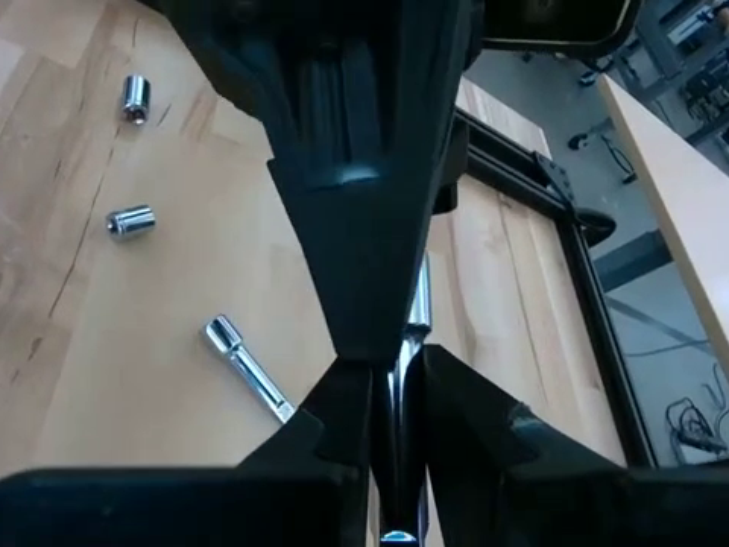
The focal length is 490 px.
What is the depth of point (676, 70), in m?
2.867
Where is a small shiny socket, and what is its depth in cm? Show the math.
Position in the image: (128, 221)
Edge pixels: (106, 229), (153, 217)
Size in the image = √((153 - 106)² + (229 - 217)²) = 49 px
Physical size ≈ 2.4 cm
Distance = focal length × physical size / size in the image = 490 × 2.4 / 49 = 24.0 cm
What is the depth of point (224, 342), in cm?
25.5
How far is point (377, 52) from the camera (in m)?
0.092
